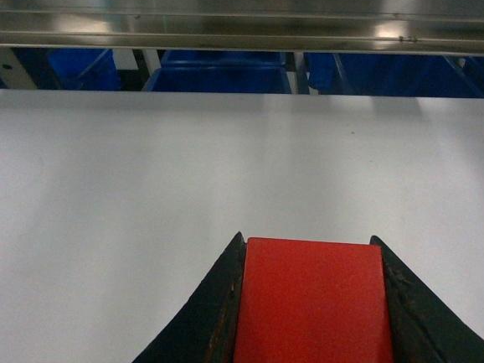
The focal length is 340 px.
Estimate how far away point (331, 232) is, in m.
0.30
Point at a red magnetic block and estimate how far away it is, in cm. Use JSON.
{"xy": [313, 303], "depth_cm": 7.6}
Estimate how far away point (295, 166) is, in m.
0.35
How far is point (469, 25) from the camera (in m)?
0.31
